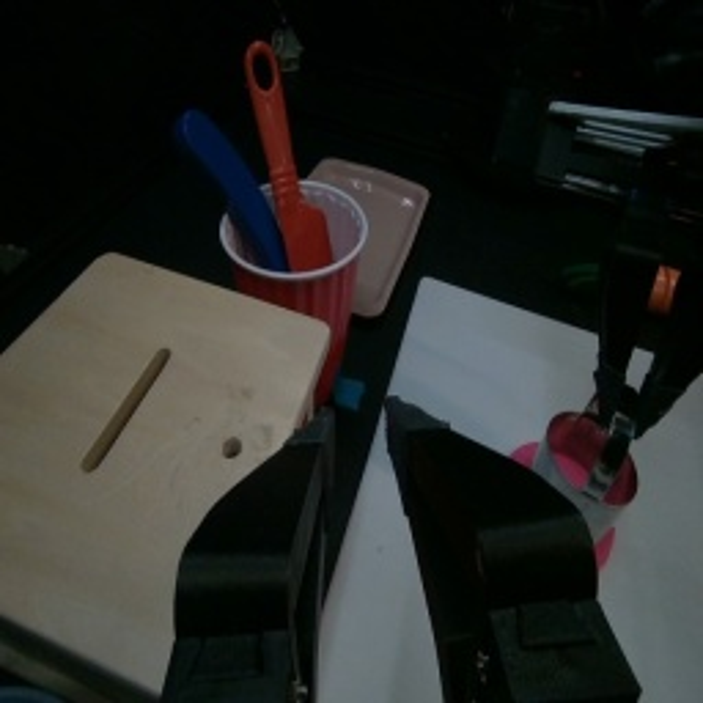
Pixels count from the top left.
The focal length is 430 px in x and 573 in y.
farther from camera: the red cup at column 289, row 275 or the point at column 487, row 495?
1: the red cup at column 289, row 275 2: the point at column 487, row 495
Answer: 1
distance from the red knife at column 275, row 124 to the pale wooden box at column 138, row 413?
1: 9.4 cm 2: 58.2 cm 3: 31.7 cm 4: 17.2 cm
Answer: 4
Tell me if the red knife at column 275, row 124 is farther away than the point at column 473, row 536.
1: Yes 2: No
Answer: 1
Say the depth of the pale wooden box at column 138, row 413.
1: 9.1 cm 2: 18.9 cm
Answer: 2
